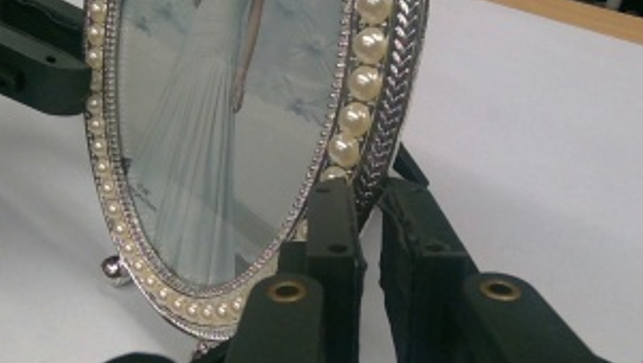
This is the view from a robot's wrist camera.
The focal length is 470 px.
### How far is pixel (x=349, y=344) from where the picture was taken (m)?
About 0.074 metres.

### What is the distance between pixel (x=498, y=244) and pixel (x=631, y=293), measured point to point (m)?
Around 0.053 metres, point to point.

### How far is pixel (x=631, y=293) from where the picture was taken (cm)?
It's 18.4 centimetres away.

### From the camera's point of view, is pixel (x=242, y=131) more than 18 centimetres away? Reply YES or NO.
NO

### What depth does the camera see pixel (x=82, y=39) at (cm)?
Somewhere near 16.6 centimetres.

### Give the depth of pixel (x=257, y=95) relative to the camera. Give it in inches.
That's 5.1 inches.

